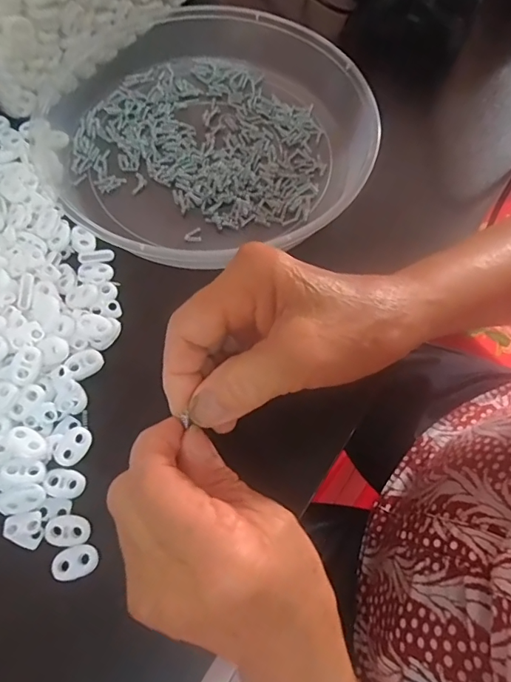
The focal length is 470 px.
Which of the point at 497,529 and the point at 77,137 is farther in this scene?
the point at 77,137

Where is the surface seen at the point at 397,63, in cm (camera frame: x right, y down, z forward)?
(12.1, -23.6, 40.2)

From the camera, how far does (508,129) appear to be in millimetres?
388

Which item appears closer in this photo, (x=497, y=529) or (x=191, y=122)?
(x=497, y=529)

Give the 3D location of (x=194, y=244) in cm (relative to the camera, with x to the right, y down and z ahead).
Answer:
(-4.2, -6.6, 32.9)

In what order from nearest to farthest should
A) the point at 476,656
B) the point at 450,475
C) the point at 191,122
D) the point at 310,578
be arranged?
the point at 310,578, the point at 476,656, the point at 450,475, the point at 191,122

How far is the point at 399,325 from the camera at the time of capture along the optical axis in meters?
0.200

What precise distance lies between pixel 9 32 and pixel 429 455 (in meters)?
0.452

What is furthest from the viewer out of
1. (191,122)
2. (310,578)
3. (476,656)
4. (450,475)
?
(191,122)

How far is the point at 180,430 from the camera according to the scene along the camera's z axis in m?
0.210

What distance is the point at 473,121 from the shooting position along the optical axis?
0.389 metres

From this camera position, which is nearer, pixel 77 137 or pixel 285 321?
pixel 285 321

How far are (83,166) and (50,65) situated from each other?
0.078m

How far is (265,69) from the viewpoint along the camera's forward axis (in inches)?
15.74

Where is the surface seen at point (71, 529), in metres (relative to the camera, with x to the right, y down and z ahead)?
(-0.097, 0.099, 0.252)

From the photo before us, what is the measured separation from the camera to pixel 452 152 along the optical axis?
37.8cm

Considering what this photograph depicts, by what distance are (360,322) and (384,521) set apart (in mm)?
277

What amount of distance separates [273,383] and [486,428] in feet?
0.758

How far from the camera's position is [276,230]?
33.4 centimetres

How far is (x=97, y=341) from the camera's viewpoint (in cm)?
29.3

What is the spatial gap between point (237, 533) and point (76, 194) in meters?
0.276

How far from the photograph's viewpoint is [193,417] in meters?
0.212

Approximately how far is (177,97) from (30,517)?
323mm
